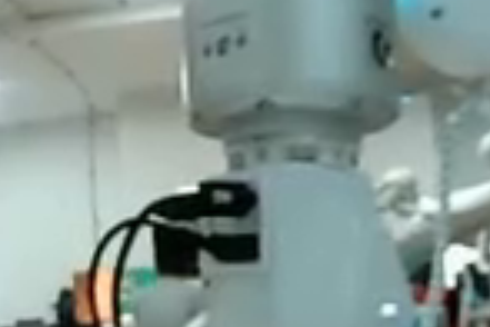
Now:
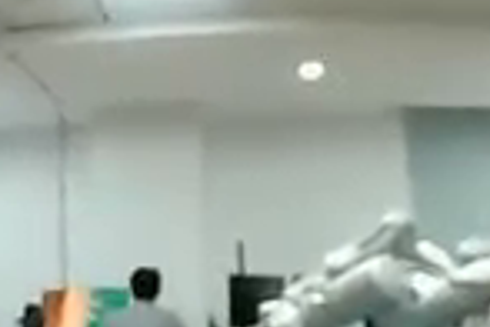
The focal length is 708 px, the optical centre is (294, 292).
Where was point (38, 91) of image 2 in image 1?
[63, 78]
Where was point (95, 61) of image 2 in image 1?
[115, 45]
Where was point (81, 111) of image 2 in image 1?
[107, 97]
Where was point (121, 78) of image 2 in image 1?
[143, 62]
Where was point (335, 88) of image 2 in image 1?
hidden
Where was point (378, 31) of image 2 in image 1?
hidden
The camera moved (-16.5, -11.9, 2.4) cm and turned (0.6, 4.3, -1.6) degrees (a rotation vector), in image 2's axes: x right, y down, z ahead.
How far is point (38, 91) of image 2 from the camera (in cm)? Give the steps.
Same point in image 1: (63, 78)
Lens distortion: too large to triangulate
Estimated depth ≈ 427.0 cm
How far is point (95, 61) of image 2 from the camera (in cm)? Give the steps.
Same point in image 1: (115, 45)
Lens distortion: too large to triangulate
Estimated depth ≈ 387.8 cm
